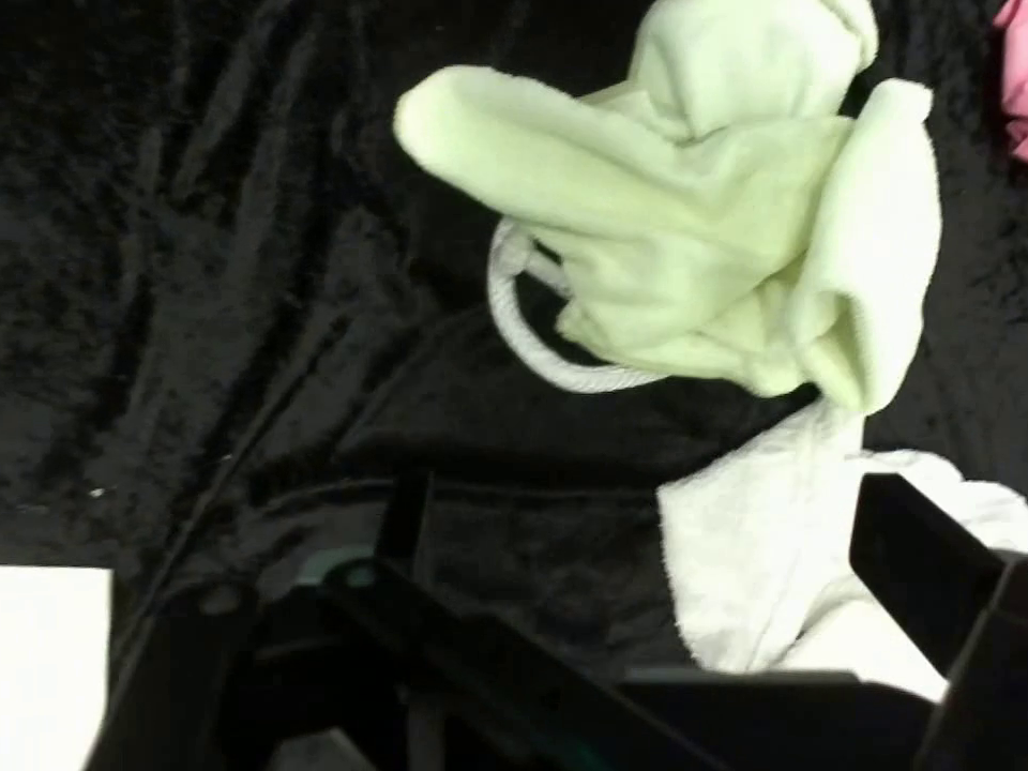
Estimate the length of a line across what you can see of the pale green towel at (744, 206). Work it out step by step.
Physical size ~ 21.0 cm
Opposite edges: (488, 206), (938, 206)
Size in pixels = 938 - 488 = 450 px
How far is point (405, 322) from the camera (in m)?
0.386
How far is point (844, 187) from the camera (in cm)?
33.1
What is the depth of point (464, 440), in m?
0.395
